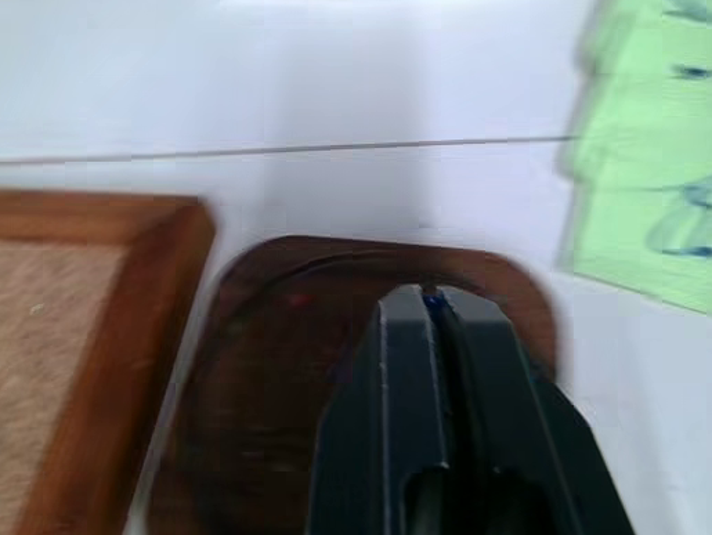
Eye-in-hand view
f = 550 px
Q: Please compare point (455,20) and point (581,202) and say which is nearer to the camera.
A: point (581,202)
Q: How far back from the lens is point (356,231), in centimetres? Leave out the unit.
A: 14.9
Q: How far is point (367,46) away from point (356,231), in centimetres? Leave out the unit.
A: 7.8
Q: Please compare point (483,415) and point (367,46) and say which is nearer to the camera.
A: point (483,415)
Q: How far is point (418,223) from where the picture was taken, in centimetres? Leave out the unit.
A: 14.8
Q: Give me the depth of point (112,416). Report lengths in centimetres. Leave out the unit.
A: 12.3
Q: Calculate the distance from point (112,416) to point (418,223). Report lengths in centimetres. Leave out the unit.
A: 9.0
